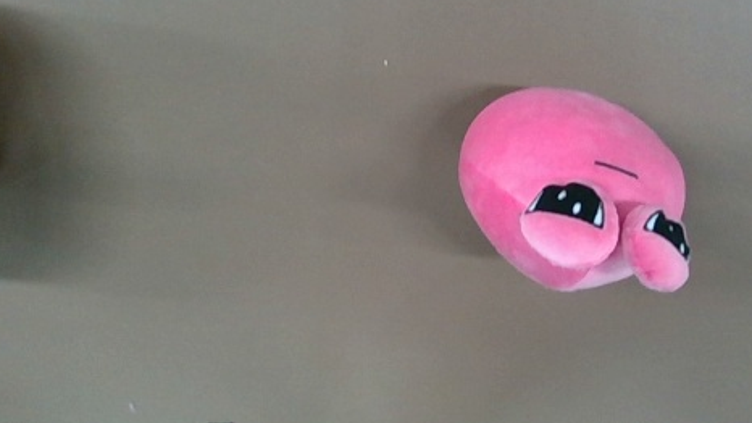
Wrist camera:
What would you say the width of the toy at [570, 181] is? Answer: 17.4 cm
how far away is the toy at [570, 181] from the camera in this shot Answer: 42.8 cm
